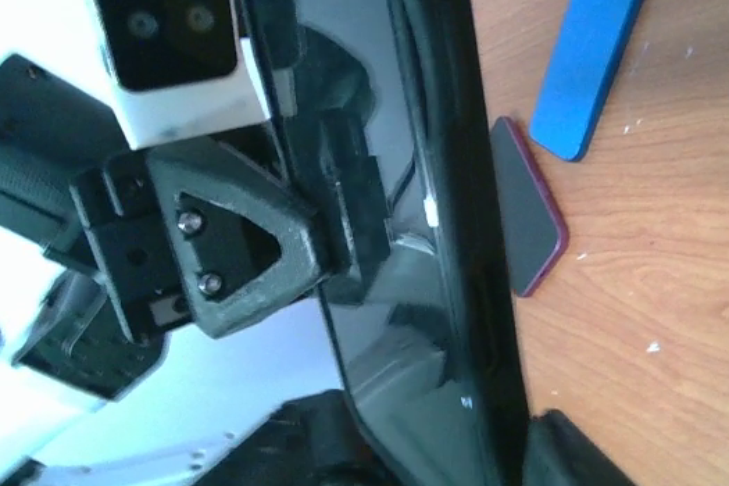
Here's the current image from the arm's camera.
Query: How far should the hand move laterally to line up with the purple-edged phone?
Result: 0.080 m right.
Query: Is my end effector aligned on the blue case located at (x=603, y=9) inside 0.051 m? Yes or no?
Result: No.
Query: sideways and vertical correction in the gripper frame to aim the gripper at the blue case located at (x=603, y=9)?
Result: 0.113 m right, 0.045 m up.
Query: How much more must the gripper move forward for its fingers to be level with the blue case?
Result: 0.303 m.
